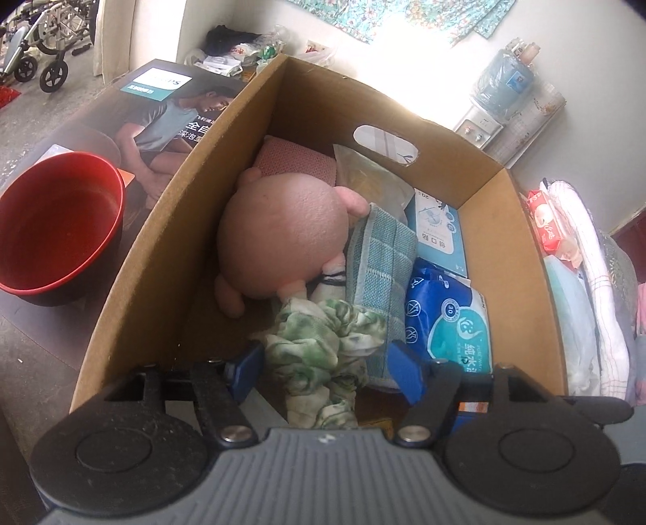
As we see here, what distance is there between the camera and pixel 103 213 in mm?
234

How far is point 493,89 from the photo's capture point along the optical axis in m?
1.228

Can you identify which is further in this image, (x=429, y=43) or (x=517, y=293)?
(x=429, y=43)

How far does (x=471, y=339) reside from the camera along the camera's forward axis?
24.3 cm

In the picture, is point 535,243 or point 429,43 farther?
point 429,43

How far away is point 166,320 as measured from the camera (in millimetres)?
144

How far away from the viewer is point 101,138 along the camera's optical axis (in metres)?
0.297

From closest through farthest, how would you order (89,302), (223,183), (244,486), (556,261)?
(244,486) < (223,183) < (89,302) < (556,261)

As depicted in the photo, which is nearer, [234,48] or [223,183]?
[223,183]

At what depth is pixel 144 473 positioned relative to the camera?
0.041 metres

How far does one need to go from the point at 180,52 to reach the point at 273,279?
4.344 feet

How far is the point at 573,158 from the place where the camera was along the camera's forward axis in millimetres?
1565

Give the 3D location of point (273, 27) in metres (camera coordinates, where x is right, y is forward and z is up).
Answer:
(-0.305, 1.243, 1.390)

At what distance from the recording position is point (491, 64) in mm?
1188

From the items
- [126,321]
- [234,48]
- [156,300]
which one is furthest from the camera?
[234,48]

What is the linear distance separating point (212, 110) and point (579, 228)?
2.639 ft

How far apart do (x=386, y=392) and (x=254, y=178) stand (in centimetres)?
20.2

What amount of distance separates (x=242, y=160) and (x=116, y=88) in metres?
0.395

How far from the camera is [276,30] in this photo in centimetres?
125.3

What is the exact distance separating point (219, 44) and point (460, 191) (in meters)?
1.449

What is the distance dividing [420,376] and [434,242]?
0.243m

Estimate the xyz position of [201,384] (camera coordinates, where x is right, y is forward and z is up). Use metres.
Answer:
(-0.038, 0.081, -0.033)

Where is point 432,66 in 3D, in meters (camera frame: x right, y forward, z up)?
(0.624, 1.397, 1.246)
